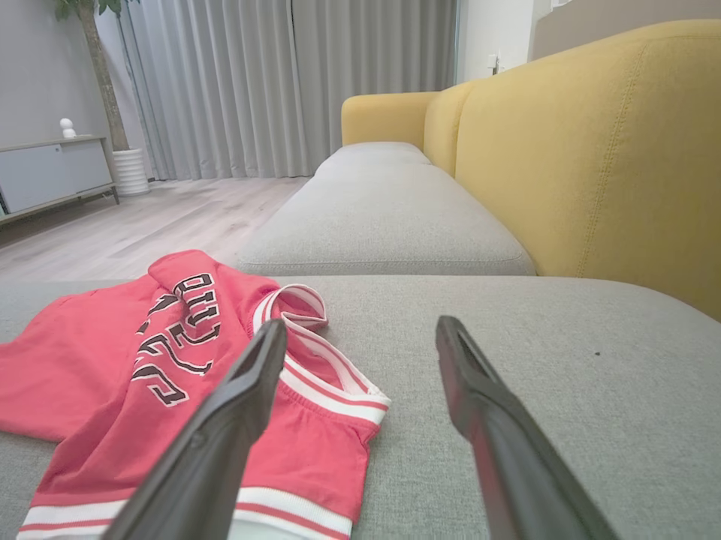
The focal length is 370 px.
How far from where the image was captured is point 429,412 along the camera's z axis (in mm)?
242

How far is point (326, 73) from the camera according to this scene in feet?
11.53

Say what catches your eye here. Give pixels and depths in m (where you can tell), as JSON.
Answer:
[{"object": "yellow backrest", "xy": [625, 150], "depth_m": 0.539}, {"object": "jersey", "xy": [123, 360]}]

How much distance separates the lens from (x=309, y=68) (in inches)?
138.01

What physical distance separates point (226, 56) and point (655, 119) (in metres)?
3.82

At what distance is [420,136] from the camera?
9.122 ft

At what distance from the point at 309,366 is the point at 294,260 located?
0.39 meters

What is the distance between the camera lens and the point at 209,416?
73 millimetres

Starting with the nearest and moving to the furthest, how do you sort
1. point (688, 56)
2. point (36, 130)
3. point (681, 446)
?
1. point (681, 446)
2. point (688, 56)
3. point (36, 130)

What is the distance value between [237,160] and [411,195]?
3.28 m

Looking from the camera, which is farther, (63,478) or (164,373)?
(164,373)

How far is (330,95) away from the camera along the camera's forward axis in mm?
3575

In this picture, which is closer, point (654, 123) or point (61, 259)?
point (654, 123)

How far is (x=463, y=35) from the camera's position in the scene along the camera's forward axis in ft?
9.91

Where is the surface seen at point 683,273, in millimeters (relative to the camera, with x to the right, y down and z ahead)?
(511, 5, 579)

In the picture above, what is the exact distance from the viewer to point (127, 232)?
2.12 m

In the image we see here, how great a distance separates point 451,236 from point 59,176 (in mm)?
2703

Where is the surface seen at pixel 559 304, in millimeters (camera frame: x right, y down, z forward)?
(208, 36, 386)
